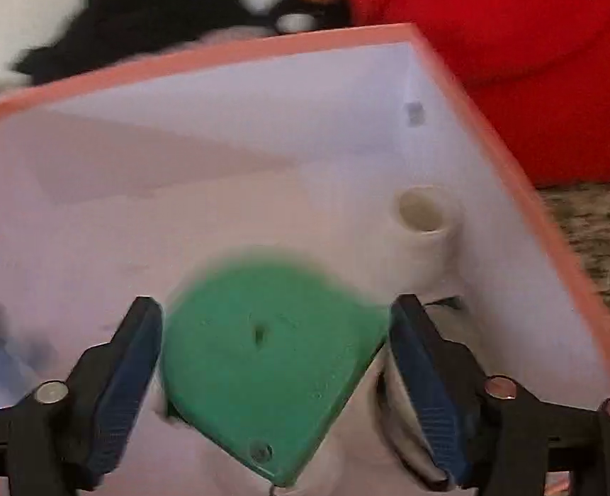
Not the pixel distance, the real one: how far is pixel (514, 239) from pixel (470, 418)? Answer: 16.3 cm.
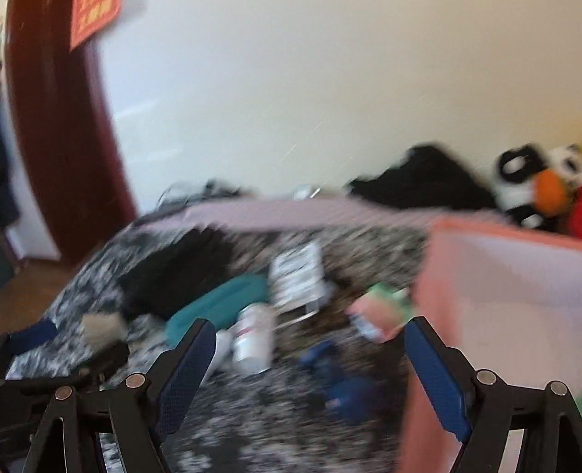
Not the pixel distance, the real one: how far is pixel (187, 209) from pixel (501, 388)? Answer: 77.7 cm.
